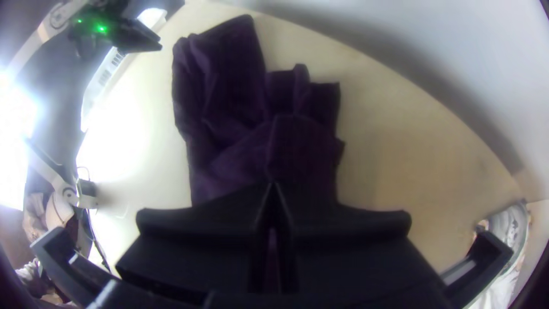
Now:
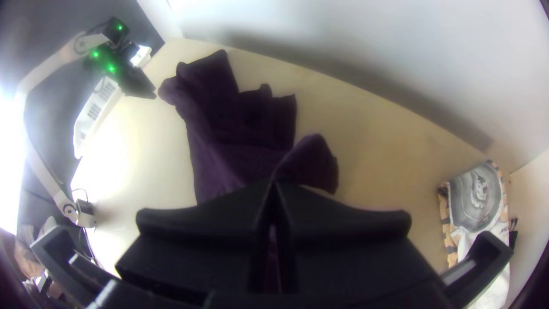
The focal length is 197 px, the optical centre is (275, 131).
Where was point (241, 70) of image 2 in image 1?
[271, 41]
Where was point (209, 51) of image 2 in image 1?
[230, 16]
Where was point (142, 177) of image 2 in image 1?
[146, 162]
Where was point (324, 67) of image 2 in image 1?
[367, 47]
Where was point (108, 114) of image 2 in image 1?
[119, 79]
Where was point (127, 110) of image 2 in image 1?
[137, 80]
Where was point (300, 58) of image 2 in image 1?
[340, 32]
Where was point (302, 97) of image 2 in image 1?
[347, 87]
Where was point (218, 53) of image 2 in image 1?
[240, 19]
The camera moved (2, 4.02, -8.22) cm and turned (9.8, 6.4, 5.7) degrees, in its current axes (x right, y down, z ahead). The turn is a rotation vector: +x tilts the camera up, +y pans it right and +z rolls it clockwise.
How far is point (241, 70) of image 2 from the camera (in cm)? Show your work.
Same point in image 1: (271, 41)
Lens distortion: too large to triangulate
Estimated depth: about 45.7 cm
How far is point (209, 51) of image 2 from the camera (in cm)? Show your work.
Same point in image 1: (230, 16)
Lens distortion: too large to triangulate
Estimated depth: about 52.6 cm
